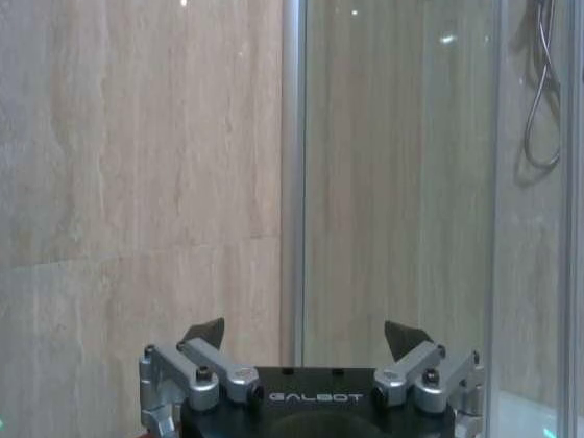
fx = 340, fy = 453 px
I want to know how far the spot at pixel (x=115, y=234) is from the camera. In millimeters, please. Number only.
Answer: 470
From the camera's point of view, is the spot at pixel (x=212, y=228) or the spot at pixel (x=499, y=111) farther away?
Answer: spot at pixel (x=212, y=228)
What depth does the camera see the spot at pixel (x=91, y=307) at? In millimeters, please. Number only.
Answer: 448
Taking 300 millimetres as the threshold, is the spot at pixel (x=460, y=200) beyond it from the camera?
Answer: yes
The spot at pixel (x=53, y=236) is how far from the camera? In millimeters, please. Number only.
Answer: 416
Length of the straight line joining the spot at pixel (x=353, y=58) and the spot at pixel (x=499, y=111)? In millimeters, please. Number only.
Answer: 265
I need to know if the spot at pixel (x=353, y=58) is closer than 400 millimetres to the camera.
Answer: no
The spot at pixel (x=212, y=228) is how far from the spot at pixel (x=91, y=307)? In millimeters, please. Number only.
Answer: 206
